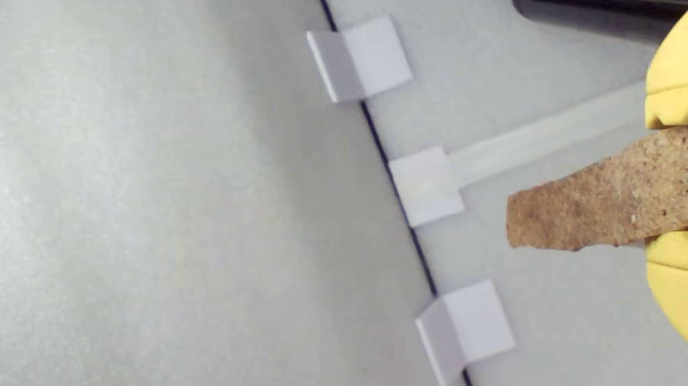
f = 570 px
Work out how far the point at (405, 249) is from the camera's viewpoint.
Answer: Estimated at 0.582 meters.
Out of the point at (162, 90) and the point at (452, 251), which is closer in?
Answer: The point at (162, 90) is closer to the camera.
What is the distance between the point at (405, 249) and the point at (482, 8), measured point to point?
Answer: Best guess: 0.251 meters.
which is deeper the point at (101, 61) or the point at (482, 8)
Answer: The more distant is the point at (482, 8).
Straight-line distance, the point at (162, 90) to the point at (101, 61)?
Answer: 0.047 meters
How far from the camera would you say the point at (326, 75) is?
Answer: I'd estimate 0.546 meters.
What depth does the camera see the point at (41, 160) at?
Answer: It's roughly 0.389 meters from the lens.
